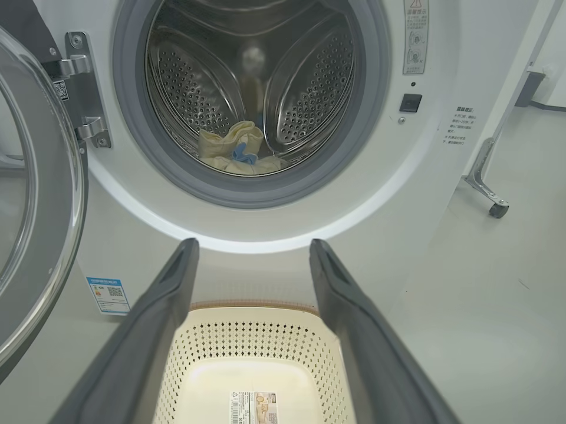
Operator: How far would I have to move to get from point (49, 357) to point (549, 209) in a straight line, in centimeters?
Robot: approximately 166.0 centimeters
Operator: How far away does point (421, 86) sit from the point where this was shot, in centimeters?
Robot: approximately 35.0 centimeters
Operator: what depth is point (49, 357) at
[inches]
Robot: approximately 20.1 inches
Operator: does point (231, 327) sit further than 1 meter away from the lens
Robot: no
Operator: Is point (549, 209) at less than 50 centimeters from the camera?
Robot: no
